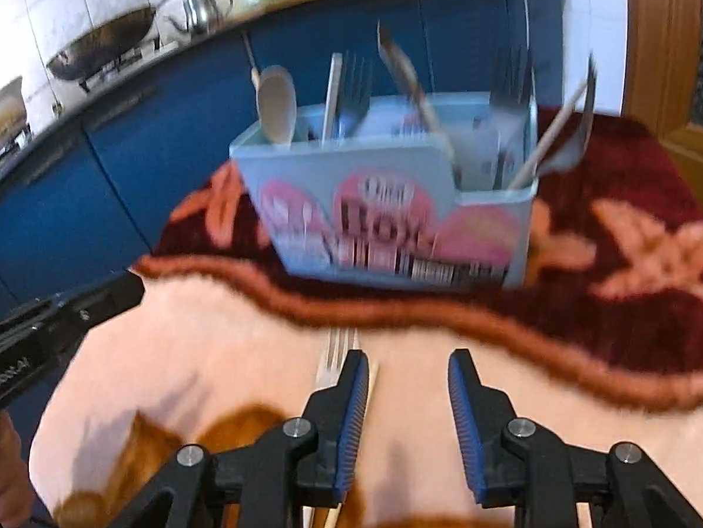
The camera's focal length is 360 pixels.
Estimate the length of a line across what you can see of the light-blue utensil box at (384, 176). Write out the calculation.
True span ≈ 12.9 cm
Opposite edges: (382, 97), (388, 287)
Apparent span = √((388 - 382)² + (287 - 97)²) = 190 px
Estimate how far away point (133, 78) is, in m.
0.469
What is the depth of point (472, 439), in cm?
8.1
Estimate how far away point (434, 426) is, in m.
0.174
